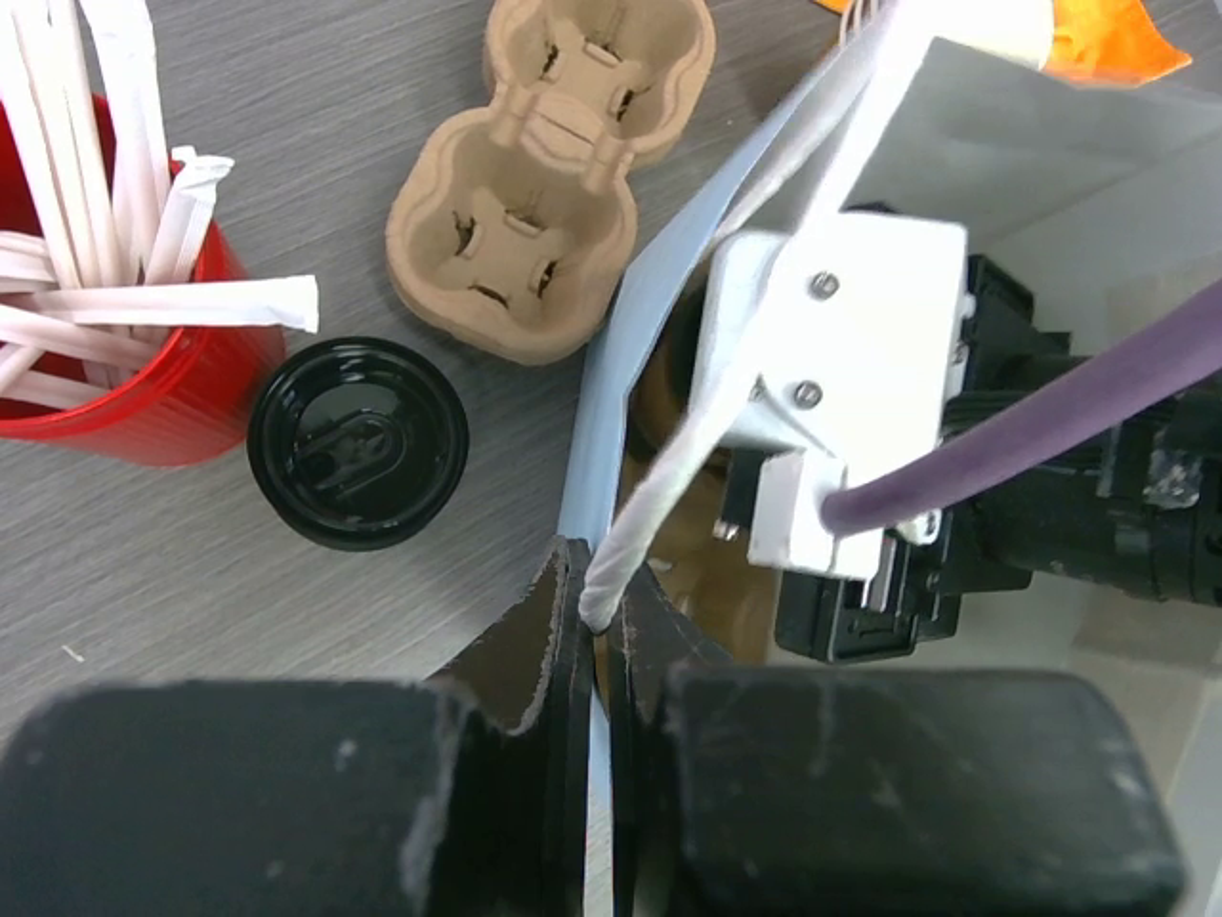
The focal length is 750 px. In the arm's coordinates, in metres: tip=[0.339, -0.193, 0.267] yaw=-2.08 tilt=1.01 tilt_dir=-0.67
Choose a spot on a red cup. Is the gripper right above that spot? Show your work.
Red cup: pixel (180, 411)
Where the gripper would land: (482, 552)
Error right in the image ≈ -0.116 m
Error up in the image ≈ 0.050 m
Image right, in the arm's axes = (cos(yaw), sin(yaw)) = (cos(-2.08), sin(-2.08)) = (-0.487, -0.873)
Image up, in the arm's axes = (-sin(yaw), cos(yaw)) = (0.873, -0.487)
Move = error right × image right + error up × image up = -0.116 × (-0.487, -0.873) + 0.050 × (0.873, -0.487) = (0.100, 0.077) m
Target = tip + move = (0.339, -0.193) + (0.100, 0.077) = (0.439, -0.116) m
Length of the move = √(0.100² + 0.077²) = 0.126 m
Lined up (within 0.02 m)? 0.126 ≥ 0.02, so no
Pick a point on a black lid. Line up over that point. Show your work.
Black lid: pixel (358, 425)
Where the gripper would land: (482, 552)
Error right in the image ≈ -0.059 m
Error up in the image ≈ 0.055 m
Image right, in the arm's axes = (cos(yaw), sin(yaw)) = (cos(-2.08), sin(-2.08)) = (-0.487, -0.873)
Image up, in the arm's axes = (-sin(yaw), cos(yaw)) = (0.873, -0.487)
Move = error right × image right + error up × image up = -0.059 × (-0.487, -0.873) + 0.055 × (0.873, -0.487) = (0.077, 0.025) m
Target = tip + move = (0.339, -0.193) + (0.077, 0.025) = (0.416, -0.168) m
Length of the move = √(0.077² + 0.025²) = 0.081 m
Already lined up (within 0.02 m)? 0.081 ≥ 0.02, so no
